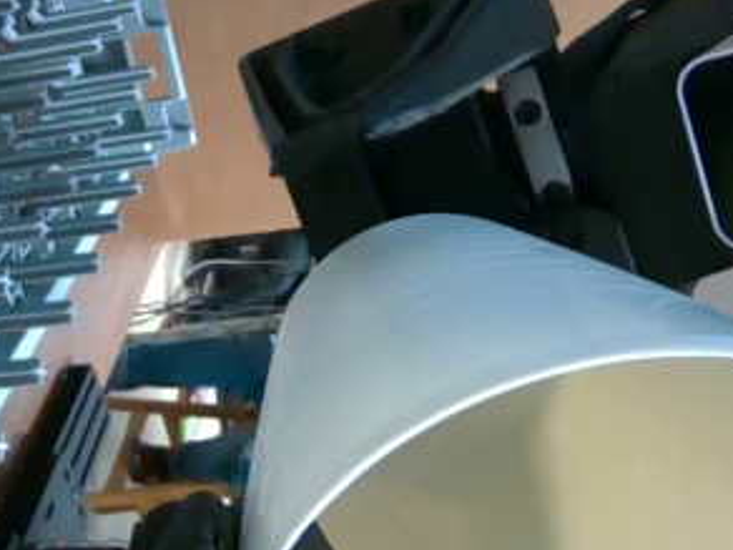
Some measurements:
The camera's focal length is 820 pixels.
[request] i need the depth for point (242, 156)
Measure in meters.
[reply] Estimated at 0.898 meters.
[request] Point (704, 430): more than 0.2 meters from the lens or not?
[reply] No
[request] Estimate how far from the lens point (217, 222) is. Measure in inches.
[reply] Point (217, 222) sits about 37.3 inches away.
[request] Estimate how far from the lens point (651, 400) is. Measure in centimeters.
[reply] Roughly 11.8 centimeters from the viewpoint.
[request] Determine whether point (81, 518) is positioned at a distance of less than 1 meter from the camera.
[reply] Yes
